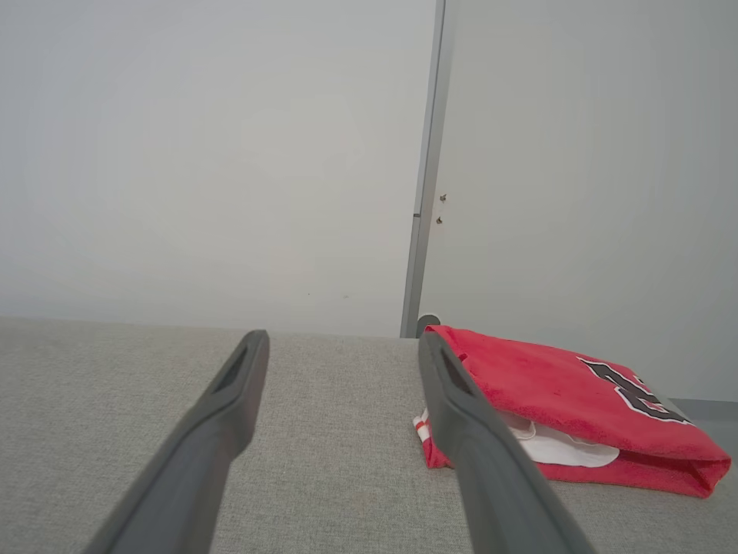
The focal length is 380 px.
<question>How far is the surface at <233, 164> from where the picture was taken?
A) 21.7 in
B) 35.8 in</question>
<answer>A</answer>
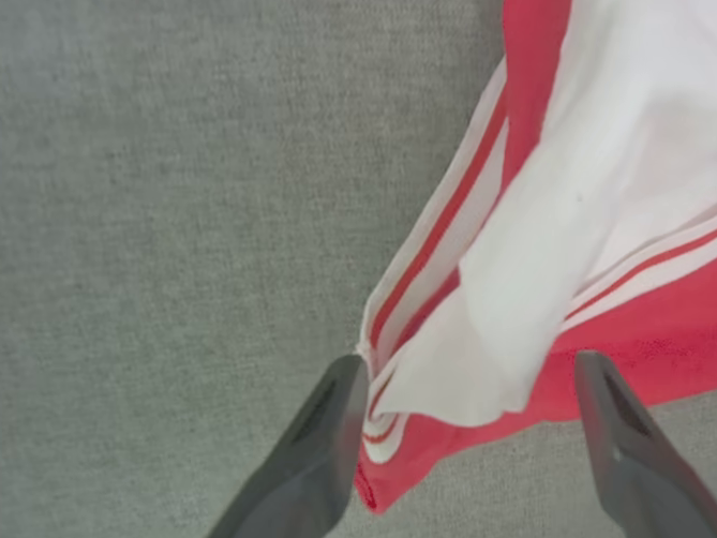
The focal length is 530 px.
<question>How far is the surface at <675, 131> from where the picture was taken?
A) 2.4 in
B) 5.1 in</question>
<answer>B</answer>
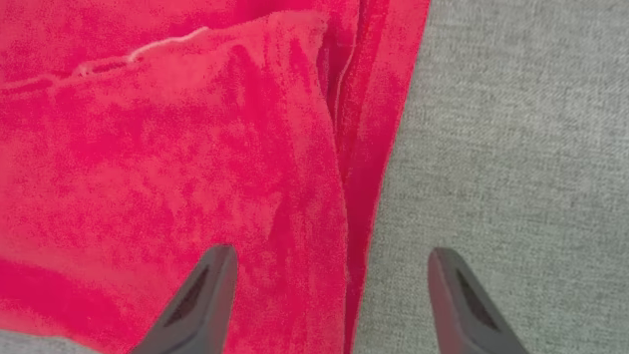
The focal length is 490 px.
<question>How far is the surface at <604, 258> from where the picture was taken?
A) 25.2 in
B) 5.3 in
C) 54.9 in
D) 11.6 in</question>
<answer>B</answer>
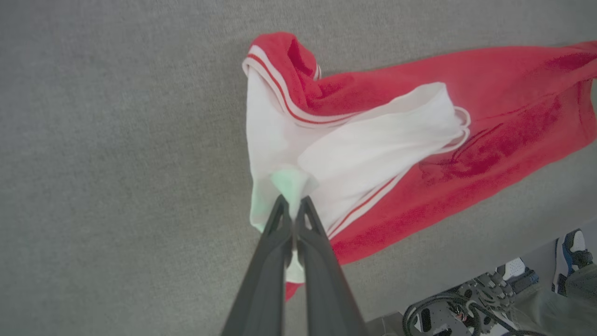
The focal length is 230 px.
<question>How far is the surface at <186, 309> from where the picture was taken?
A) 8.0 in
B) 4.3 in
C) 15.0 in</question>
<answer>A</answer>
